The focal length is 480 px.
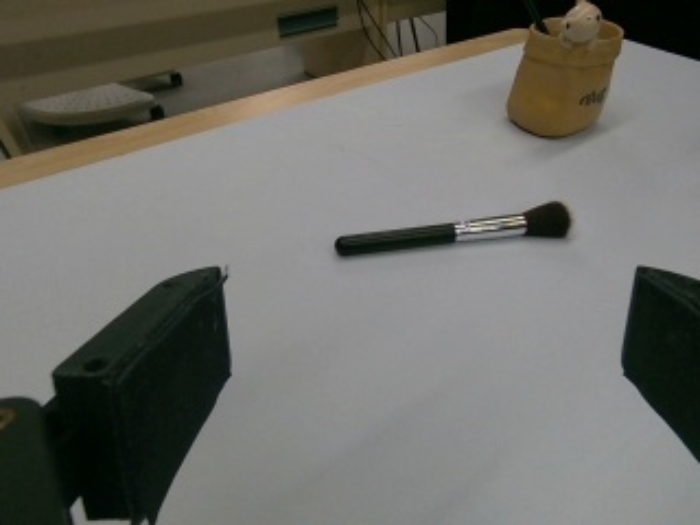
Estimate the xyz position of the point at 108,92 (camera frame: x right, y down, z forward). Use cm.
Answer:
(-86.5, -60.9, 174.5)

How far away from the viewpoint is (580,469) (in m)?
0.19

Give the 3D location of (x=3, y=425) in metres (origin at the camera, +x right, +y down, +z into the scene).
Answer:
(-0.045, 0.021, 0.064)

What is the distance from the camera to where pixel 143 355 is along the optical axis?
0.07 meters

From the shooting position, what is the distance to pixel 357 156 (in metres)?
0.38

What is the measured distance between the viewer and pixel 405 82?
1.625 feet

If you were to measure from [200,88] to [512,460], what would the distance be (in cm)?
213.2

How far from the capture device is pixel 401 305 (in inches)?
10.20

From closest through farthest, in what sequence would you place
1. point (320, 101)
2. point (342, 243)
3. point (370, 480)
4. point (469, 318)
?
point (370, 480) → point (469, 318) → point (342, 243) → point (320, 101)

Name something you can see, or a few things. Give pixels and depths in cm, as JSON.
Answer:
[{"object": "tan pouch-shaped holder", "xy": [561, 77], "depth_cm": 36.1}, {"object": "black-handled makeup brush", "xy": [453, 230], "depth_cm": 28.9}]

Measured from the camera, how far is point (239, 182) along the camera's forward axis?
1.175 feet

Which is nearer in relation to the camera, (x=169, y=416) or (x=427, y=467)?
(x=169, y=416)

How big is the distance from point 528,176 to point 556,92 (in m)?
0.08

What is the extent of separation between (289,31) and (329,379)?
4.941 feet

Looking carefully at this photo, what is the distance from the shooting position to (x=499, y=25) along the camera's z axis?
127.2 centimetres

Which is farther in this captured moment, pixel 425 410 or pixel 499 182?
pixel 499 182

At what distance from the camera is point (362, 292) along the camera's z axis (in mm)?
268

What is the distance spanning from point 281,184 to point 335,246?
92 mm
